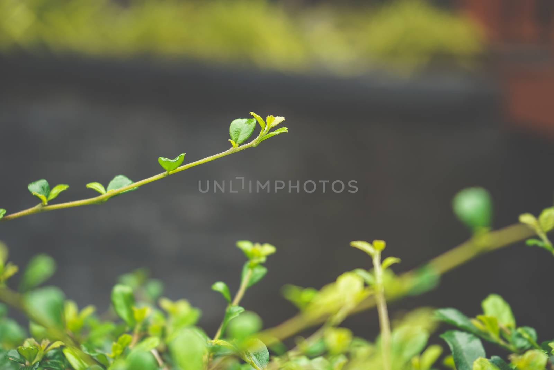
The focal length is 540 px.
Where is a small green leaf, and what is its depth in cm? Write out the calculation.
Location: (456, 319)
Opposite edges: (435, 309), (479, 330)
Span in pixels = √((479 - 435)² + (330 - 309)²) = 49 px
Real span ≈ 2.2 cm
Distance = focal length × real span / span in pixels = 540 × 2.2 / 49 = 24.2 cm
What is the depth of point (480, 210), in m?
0.30
